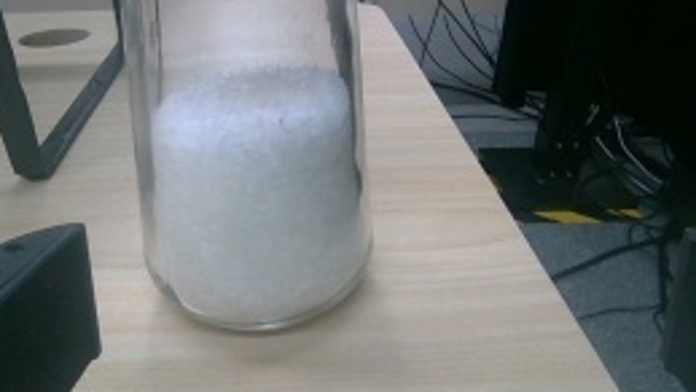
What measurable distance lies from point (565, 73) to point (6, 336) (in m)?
1.313

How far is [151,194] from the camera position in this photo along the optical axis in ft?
0.502

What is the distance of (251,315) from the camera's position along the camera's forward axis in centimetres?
15.8

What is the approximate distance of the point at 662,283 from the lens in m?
1.134

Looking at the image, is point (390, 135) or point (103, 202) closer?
point (103, 202)

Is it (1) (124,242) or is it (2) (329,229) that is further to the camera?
(1) (124,242)

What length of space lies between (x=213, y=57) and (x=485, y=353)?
0.104 metres

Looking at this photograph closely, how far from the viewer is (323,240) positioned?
0.156 m

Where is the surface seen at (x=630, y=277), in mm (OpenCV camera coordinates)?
(543, 159, 1150)

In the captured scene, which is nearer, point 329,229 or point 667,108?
point 329,229

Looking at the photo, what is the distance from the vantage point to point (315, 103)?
141 millimetres

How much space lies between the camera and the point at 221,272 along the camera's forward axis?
0.497 feet

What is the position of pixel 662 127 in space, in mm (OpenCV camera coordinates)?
(641, -140, 1222)

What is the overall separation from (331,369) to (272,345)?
19mm

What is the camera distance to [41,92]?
0.333 metres

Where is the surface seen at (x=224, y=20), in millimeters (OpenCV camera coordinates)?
(-28, -39, 129)

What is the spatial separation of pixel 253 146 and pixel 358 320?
63mm

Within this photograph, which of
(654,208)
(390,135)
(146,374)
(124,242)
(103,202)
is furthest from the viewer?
(654,208)

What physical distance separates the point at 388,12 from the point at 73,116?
1297mm

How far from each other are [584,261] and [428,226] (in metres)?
1.080

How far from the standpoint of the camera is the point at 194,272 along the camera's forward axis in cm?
15.4

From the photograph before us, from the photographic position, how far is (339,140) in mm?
149

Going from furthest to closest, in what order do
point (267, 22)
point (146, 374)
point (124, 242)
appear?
point (124, 242) > point (146, 374) > point (267, 22)
